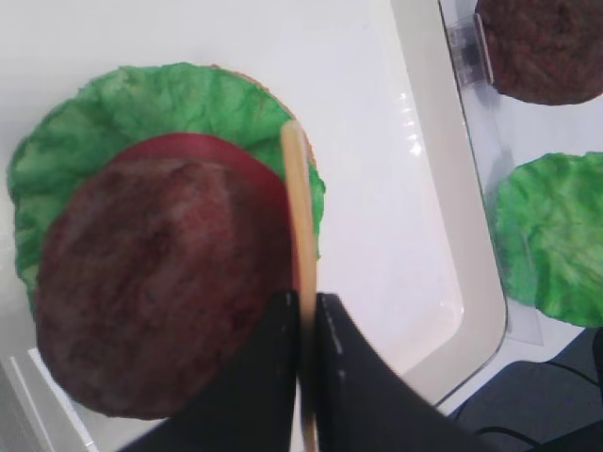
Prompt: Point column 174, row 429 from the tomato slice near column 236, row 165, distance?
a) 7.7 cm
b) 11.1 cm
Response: b

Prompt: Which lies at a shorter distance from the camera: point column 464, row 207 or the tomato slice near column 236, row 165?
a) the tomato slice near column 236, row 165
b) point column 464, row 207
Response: a

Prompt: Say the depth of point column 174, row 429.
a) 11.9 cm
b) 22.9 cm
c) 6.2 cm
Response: c

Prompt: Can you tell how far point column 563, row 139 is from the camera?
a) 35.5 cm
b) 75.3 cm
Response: a

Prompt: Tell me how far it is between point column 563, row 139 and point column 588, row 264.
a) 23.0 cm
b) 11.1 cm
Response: b

